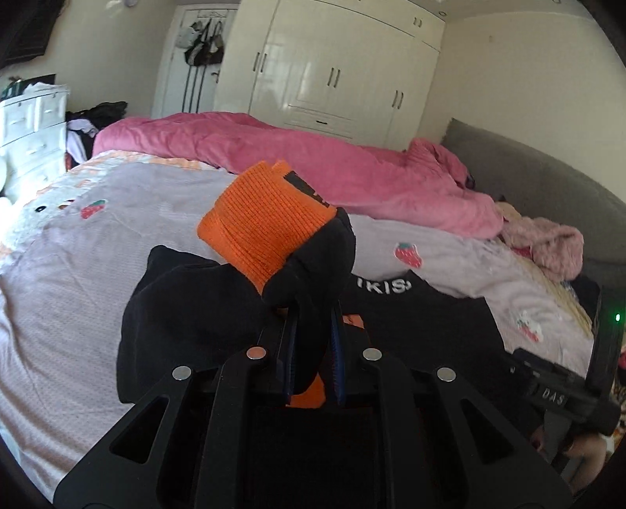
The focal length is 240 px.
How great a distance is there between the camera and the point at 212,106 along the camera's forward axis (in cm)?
250.8

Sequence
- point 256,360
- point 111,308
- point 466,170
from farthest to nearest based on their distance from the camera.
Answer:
1. point 466,170
2. point 111,308
3. point 256,360

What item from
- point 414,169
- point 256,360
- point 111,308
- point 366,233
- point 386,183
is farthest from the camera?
point 414,169

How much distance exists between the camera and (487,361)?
235 mm

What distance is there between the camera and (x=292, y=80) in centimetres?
207.0

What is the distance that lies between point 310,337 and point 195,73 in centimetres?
350.2

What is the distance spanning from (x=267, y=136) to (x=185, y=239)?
43.1cm

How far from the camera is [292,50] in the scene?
6.067 feet

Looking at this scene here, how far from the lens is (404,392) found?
0.186ft

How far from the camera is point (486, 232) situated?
2.144 ft

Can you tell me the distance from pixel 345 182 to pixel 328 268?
0.465 metres

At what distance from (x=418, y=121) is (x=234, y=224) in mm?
3212

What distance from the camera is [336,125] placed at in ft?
8.043

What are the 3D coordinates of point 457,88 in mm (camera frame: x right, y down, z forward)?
(1641, -1866, 1872)

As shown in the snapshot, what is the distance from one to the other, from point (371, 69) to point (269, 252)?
9.635ft

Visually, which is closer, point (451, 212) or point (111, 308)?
point (111, 308)

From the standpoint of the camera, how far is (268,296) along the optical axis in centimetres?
10.3

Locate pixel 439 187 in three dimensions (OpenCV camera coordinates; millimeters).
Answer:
(352, -183, 588)

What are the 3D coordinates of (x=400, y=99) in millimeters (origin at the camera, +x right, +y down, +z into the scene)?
(1047, -1846, 2311)

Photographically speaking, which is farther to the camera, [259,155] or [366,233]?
[259,155]

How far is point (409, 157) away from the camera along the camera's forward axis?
117.6cm

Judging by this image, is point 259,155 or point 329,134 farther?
point 329,134
